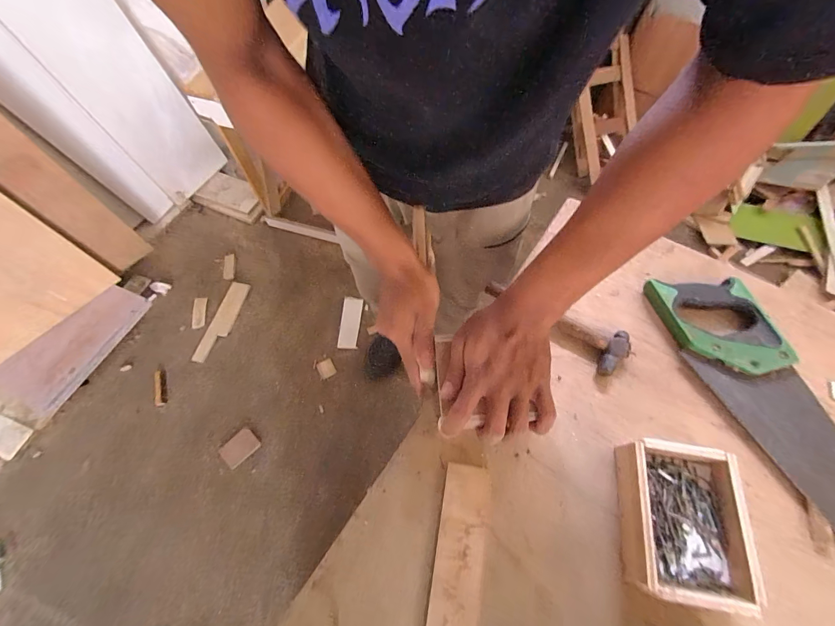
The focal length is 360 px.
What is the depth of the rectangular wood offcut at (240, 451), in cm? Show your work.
Edge pixels: (223, 461), (255, 434)
Physical size ≈ 13.3 cm
Apparent size = √((255 - 223)² + (461 - 434)²) = 42 px
Distance from the camera = focal length · physical size / apparent size = 360 · 13.3 / 42 = 114.0 cm
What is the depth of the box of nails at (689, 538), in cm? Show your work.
Edge pixels: (688, 444), (688, 607)
Physical size ≈ 15.5 cm
Apparent size = 607 - 444 = 163 px
Distance from the camera = focal length · physical size / apparent size = 360 · 15.5 / 163 = 34.2 cm
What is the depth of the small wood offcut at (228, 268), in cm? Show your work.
Edge pixels: (230, 253), (228, 280)
Physical size ≈ 10.9 cm
Apparent size = √((230 - 228)² + (280 - 253)²) = 27 px
Distance from the camera = focal length · physical size / apparent size = 360 · 10.9 / 27 = 145.3 cm
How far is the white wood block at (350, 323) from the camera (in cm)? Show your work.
Edge pixels: (354, 297), (346, 349)
Physical size ≈ 19.7 cm
Apparent size = √((354 - 346)² + (349 - 297)²) = 53 px
Distance from the camera = focal length · physical size / apparent size = 360 · 19.7 / 53 = 133.8 cm
